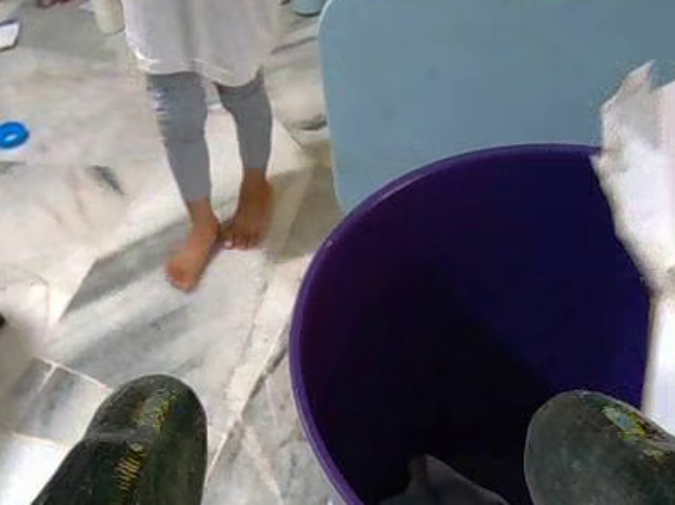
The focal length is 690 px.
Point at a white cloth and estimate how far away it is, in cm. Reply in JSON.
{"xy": [201, 9], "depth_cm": 89.0}
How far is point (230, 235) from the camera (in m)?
1.193
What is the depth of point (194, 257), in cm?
114.4
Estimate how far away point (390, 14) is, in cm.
44.5
